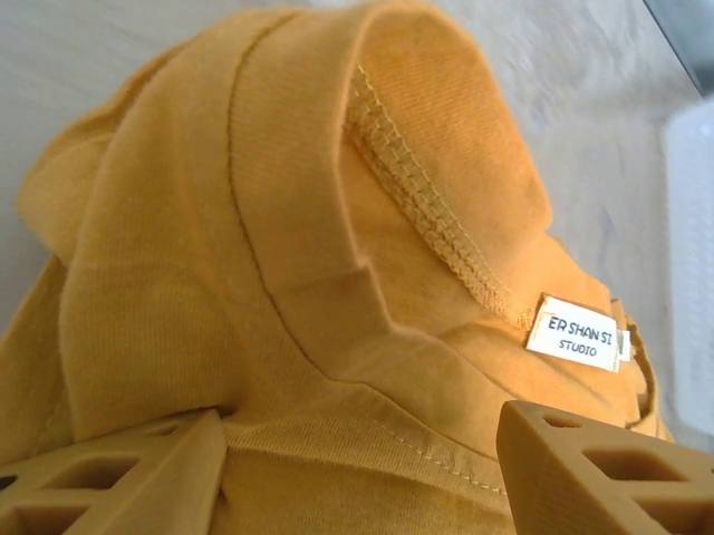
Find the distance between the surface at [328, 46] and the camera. 6.6 cm
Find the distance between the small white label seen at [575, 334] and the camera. 12.9 cm
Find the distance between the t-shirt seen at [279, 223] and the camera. 7.0 cm
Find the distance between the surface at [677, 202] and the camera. 38.6 cm
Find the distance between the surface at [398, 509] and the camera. 9.3 cm
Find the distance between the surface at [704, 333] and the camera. 36.9 cm
